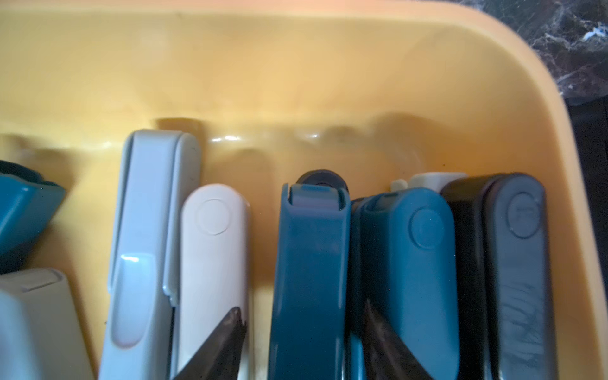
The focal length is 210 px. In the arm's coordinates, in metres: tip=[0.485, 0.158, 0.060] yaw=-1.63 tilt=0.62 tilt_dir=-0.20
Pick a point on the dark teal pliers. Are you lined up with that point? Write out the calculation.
Dark teal pliers: pixel (309, 262)
Where the gripper would land if it went straight down: (302, 316)
Gap right in the image ~ 0.001 m
Gap up in the image ~ 0.025 m
Image right, in the arm's axes = (cos(yaw), sin(yaw)) = (cos(-1.63), sin(-1.63)) = (-0.059, -0.998)
Image up, in the arm's axes = (-sin(yaw), cos(yaw)) = (0.998, -0.059)
Move = gap right * image right + gap up * image up = 0.001 * (-0.059, -0.998) + 0.025 * (0.998, -0.059) = (0.025, -0.002) m
New position = tip + move = (0.485, 0.158) + (0.025, -0.002) = (0.510, 0.156) m
Distance to move = sqrt(0.025**2 + (-0.002)**2) = 0.025 m
Lined up (within 0.02 m)? 0.025 >= 0.02, so no
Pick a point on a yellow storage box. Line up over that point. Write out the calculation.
Yellow storage box: pixel (295, 65)
Where the gripper would land if it went straight down: (302, 316)
Gap right in the image ~ -0.006 m
Gap up in the image ~ 0.100 m
Image right, in the arm's axes = (cos(yaw), sin(yaw)) = (cos(-1.63), sin(-1.63)) = (-0.059, -0.998)
Image up, in the arm's axes = (-sin(yaw), cos(yaw)) = (0.998, -0.059)
Move = gap right * image right + gap up * image up = -0.006 * (-0.059, -0.998) + 0.100 * (0.998, -0.059) = (0.100, 0.000) m
New position = tip + move = (0.485, 0.158) + (0.100, 0.000) = (0.585, 0.158) m
Distance to move = sqrt(0.100**2 + 0.000**2) = 0.100 m
Lined up already (within 0.02 m)? 0.100 >= 0.02, so no
